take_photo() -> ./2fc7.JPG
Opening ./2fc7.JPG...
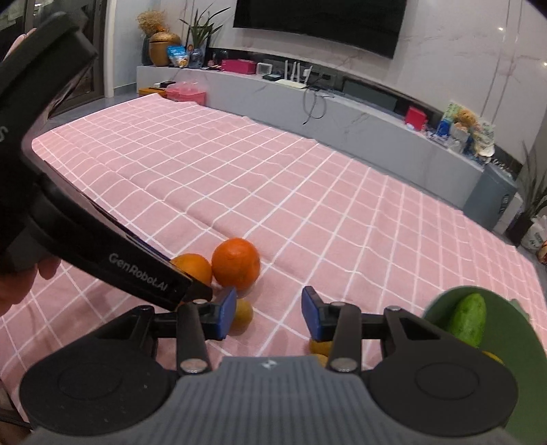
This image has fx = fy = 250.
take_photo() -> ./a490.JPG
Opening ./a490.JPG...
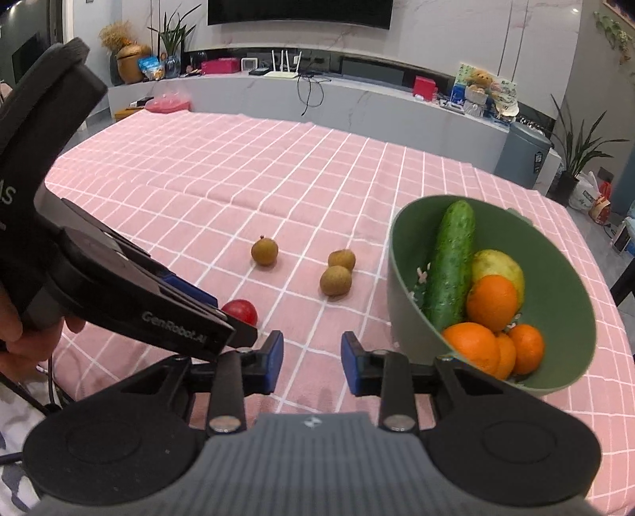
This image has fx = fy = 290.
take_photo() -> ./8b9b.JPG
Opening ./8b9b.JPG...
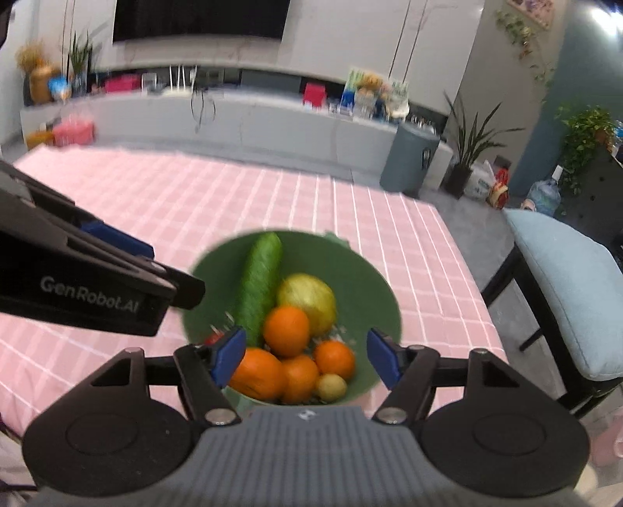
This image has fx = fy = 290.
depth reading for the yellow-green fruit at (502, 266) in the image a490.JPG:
21.9 cm
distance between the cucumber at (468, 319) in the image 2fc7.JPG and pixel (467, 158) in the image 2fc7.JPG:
162.9 cm
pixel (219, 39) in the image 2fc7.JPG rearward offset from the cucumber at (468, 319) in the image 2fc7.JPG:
157.9 cm
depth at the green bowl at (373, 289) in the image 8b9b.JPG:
29.5 cm
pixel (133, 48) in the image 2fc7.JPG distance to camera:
186.8 cm
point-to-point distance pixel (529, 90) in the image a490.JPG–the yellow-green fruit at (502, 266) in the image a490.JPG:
191.6 cm
